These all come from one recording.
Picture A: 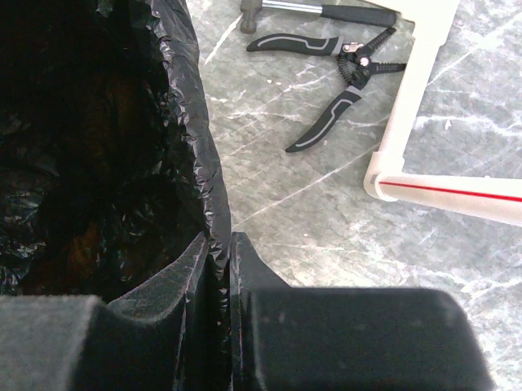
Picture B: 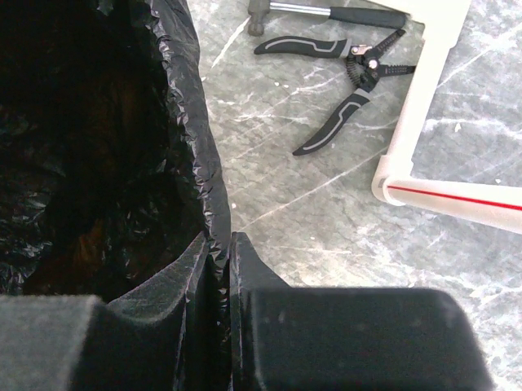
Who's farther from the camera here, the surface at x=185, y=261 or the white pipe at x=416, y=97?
white pipe at x=416, y=97

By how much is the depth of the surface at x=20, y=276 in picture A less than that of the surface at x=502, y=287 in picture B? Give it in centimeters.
17.0

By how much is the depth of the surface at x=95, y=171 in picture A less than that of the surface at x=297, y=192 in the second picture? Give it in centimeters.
13.3

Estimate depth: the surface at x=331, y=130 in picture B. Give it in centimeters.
39.3

